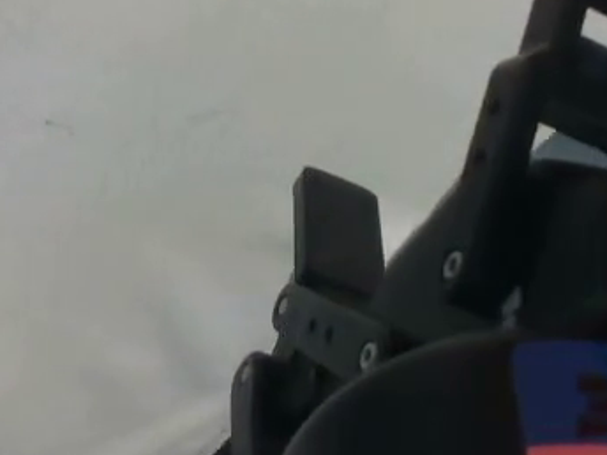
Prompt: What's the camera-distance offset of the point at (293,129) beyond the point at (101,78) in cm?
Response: 9.9

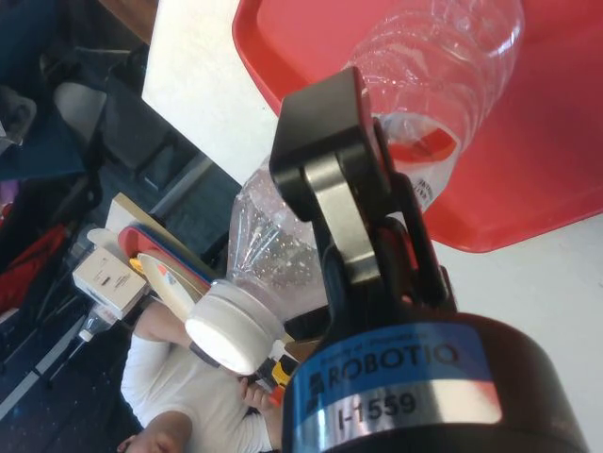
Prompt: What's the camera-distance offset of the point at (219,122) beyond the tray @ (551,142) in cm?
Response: 22.6

